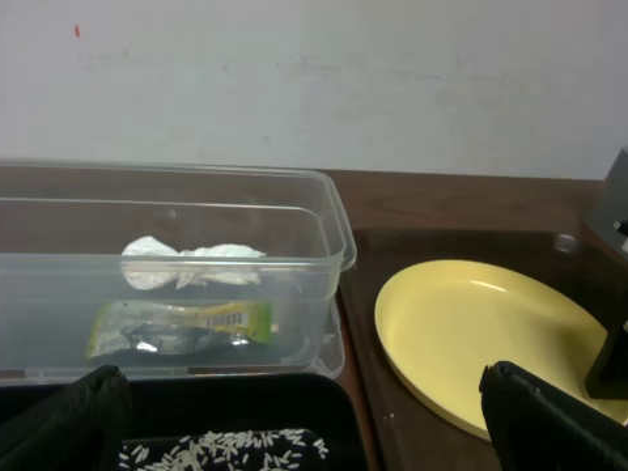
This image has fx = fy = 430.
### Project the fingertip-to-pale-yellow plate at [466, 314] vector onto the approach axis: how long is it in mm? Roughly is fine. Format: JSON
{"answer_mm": 225}

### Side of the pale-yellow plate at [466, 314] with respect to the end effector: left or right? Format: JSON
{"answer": "right"}

